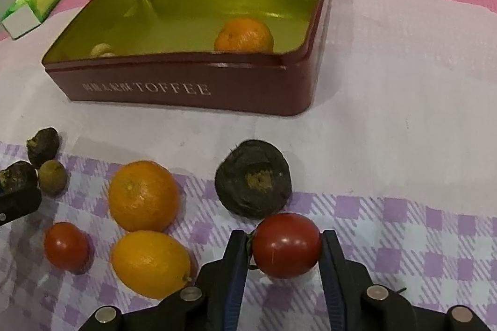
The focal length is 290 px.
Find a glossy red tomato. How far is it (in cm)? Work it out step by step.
Location: (287, 244)
Endpoints: (252, 245), (320, 245)
Size in the image = 320 − 252 = 68 px
Real size ≈ 2.7 cm
Depth = focal length × real size / size in the image = 290 × 2.7 / 68 = 11.5 cm
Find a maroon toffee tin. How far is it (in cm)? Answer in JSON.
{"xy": [191, 87], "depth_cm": 17.0}
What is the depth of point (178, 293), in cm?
7.7
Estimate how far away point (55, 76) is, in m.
0.179
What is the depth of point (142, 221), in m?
0.133
